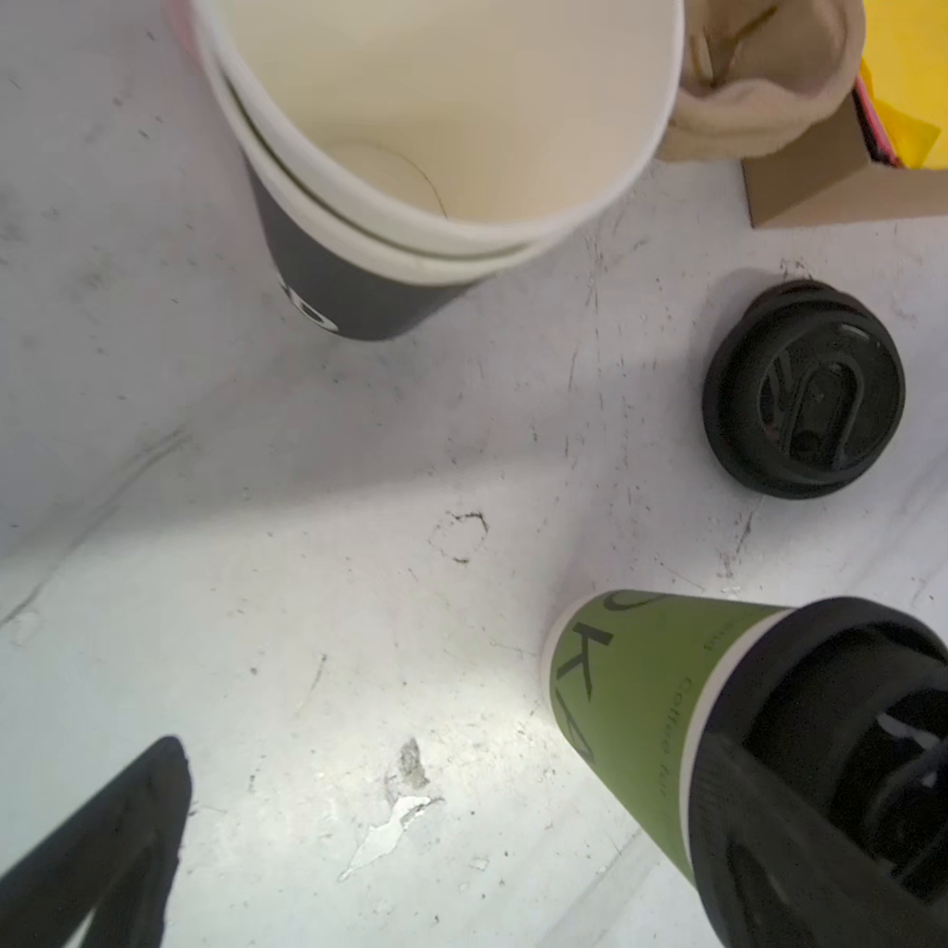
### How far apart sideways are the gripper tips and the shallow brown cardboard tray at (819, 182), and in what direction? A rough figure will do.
16 centimeters right.

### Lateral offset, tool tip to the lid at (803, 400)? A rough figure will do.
16 centimeters right.

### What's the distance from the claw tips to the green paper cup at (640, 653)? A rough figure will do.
9 centimeters.

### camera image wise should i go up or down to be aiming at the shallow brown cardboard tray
Up.

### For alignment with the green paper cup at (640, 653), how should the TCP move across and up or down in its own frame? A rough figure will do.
6 centimeters right; 3 centimeters down.

